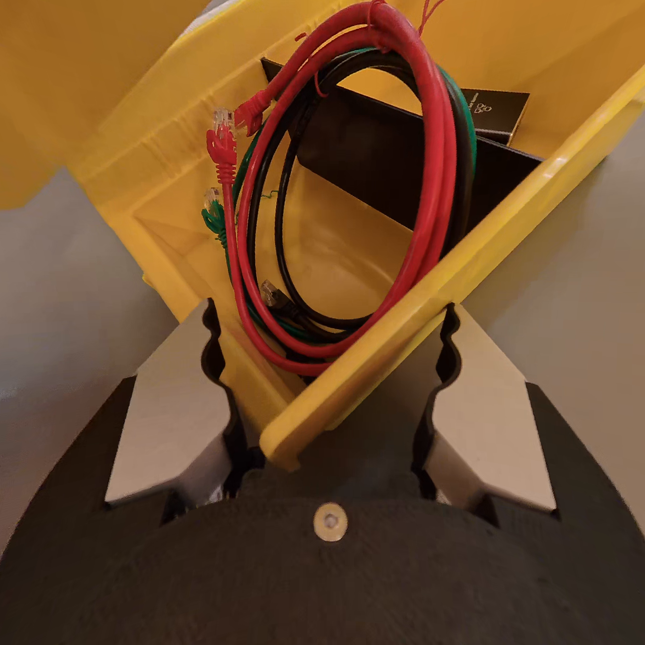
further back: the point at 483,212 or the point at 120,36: The point at 483,212.
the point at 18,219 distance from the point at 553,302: 503 mm.
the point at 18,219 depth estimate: 323 mm.
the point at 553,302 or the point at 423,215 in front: The point at 423,215.
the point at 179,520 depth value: 49 mm.
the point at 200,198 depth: 217 mm.
